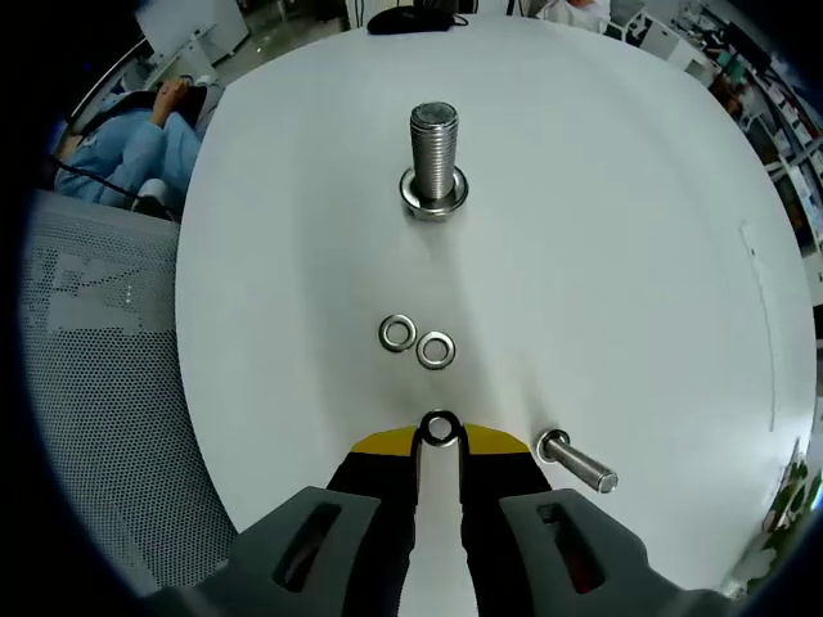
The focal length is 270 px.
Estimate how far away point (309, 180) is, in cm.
15.8
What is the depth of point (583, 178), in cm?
15.5
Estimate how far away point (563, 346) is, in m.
0.13
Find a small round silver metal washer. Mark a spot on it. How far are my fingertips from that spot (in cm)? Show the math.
Where the fingertips would meet: at (454, 417), depth ≈ 12.8 cm
Small round silver metal washer: at (432, 365), depth ≈ 13.2 cm
Ahead = object depth - fingertip depth = 13.2 - 12.8 = 0.4 cm
Right of the fingertips ≈ -1.1 cm
Down from the fingertips ≈ -2.6 cm
Straight-line distance = √(ahead² + right² + down²) = √(0.4² + (-1.1)² + (-2.6)²) = 2.9 cm
